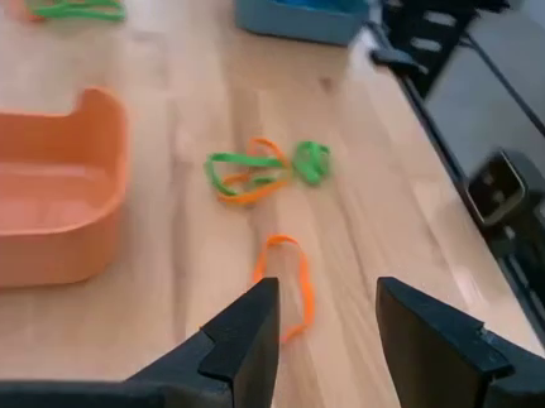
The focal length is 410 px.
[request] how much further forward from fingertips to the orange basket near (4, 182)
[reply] ~13.7 cm
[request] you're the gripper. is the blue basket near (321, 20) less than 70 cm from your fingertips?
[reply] Yep
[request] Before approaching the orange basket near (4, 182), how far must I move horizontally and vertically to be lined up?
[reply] Left 17.9 cm; up 0.1 cm
